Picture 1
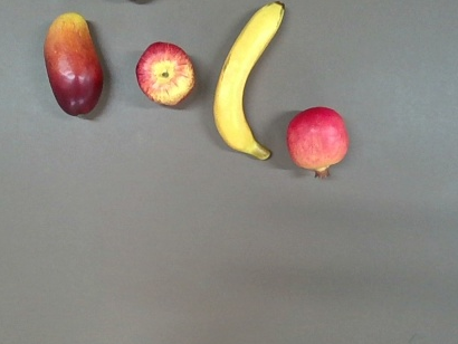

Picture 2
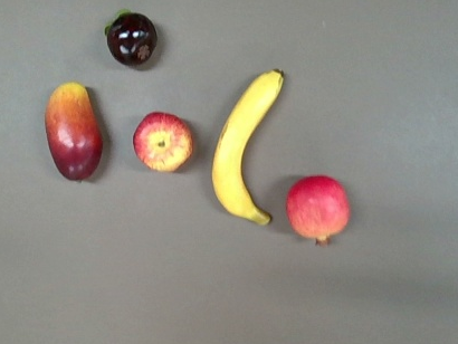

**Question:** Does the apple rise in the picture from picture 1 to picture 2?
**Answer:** no

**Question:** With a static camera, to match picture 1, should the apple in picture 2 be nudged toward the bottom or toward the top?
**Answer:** toward the top

